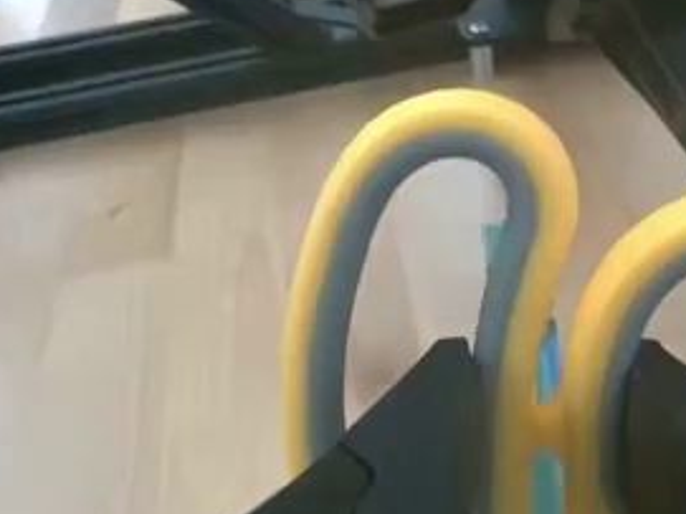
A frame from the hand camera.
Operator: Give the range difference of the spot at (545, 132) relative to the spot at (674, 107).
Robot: Roughly -9.5 cm.
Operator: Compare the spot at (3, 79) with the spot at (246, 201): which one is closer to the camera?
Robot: The spot at (246, 201).
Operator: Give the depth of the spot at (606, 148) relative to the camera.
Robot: Roughly 35.2 cm.
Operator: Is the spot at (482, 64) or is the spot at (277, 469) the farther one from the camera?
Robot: The spot at (482, 64).
